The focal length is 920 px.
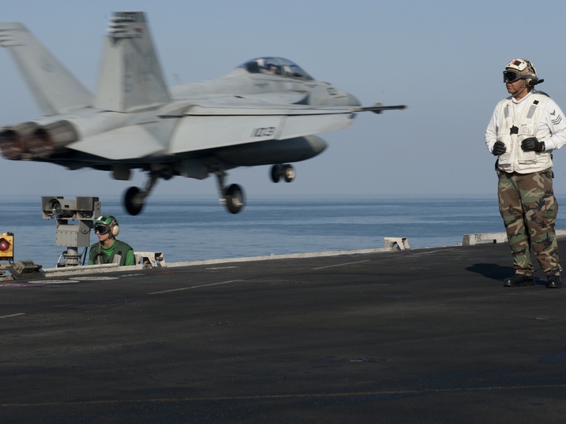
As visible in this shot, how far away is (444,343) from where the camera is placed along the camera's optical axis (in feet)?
26.1

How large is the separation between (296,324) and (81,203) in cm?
2277

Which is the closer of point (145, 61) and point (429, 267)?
point (429, 267)

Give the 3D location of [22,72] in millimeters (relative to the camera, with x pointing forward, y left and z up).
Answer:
(26779, 7656, 4119)

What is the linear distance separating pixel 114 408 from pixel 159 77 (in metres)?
21.7

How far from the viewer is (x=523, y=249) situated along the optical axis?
12.7m

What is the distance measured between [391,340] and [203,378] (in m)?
2.24

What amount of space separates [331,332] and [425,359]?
1.76 meters

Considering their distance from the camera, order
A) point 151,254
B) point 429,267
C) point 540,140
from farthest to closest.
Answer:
point 151,254
point 429,267
point 540,140

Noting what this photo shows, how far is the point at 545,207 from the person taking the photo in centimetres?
1245

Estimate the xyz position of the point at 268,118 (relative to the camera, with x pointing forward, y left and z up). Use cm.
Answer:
(2759, 43, 281)

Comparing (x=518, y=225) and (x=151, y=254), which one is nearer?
(x=518, y=225)

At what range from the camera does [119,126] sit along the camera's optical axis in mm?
24590

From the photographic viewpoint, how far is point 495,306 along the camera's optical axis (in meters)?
10.5

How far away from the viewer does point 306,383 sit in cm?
632

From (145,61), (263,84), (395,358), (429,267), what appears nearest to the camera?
(395,358)

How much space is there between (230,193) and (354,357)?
23.7 meters

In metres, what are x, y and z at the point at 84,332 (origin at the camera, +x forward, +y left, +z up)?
(8.96, 1.94, -1.19)

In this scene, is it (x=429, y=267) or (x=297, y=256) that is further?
(x=297, y=256)

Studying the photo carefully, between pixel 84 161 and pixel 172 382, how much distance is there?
1869 centimetres

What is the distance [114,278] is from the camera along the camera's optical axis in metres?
15.9

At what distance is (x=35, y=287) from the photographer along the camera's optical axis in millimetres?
14295

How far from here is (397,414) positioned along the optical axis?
538 centimetres
